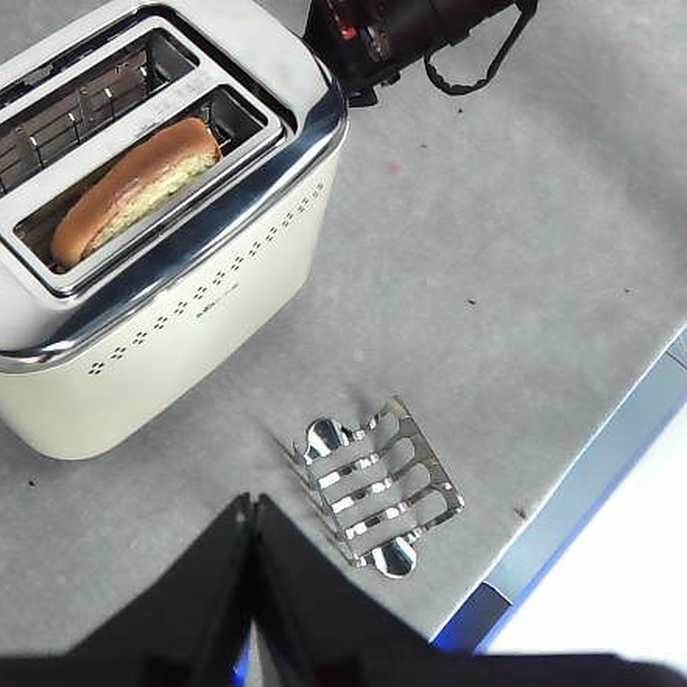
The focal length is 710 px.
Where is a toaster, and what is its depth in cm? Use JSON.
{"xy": [78, 351], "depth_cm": 31.8}
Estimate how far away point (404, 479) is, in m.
0.487
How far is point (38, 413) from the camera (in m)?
0.373
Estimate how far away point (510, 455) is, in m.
0.499
